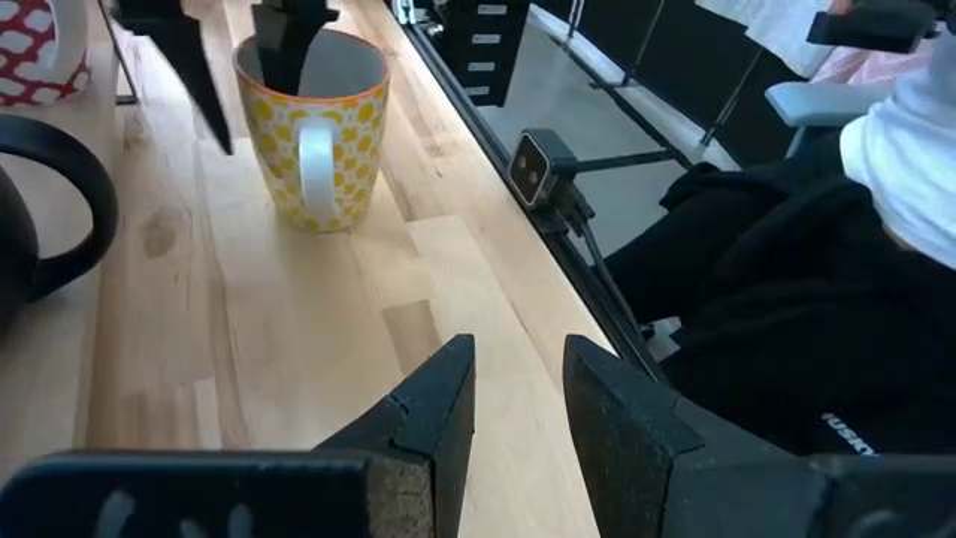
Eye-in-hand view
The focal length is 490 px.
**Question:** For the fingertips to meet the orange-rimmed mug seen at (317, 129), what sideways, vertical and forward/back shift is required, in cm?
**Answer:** left: 9.7 centimeters / up: 4.0 centimeters / forward: 16.7 centimeters

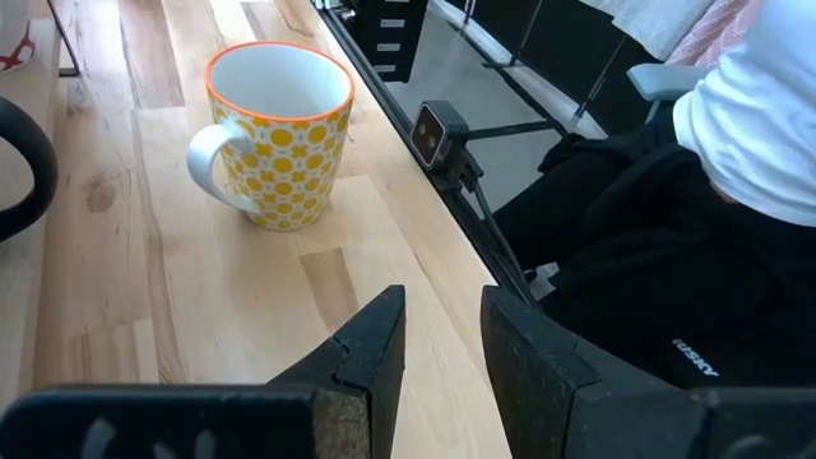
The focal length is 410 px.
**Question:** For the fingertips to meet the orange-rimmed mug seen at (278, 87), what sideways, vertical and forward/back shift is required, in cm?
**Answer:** left: 10.0 centimeters / up: 5.3 centimeters / forward: 19.6 centimeters

